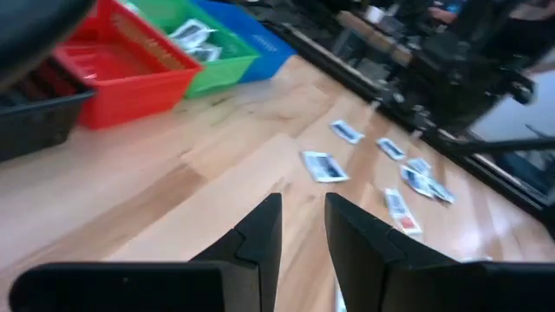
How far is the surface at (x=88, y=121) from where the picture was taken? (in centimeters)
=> 22.4
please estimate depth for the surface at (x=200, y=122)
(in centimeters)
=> 30.7
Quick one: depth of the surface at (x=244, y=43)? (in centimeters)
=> 37.2
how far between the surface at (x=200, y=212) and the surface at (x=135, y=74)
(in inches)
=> 7.4
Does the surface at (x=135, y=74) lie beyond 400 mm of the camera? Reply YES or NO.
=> NO.
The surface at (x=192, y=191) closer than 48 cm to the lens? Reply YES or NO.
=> YES.
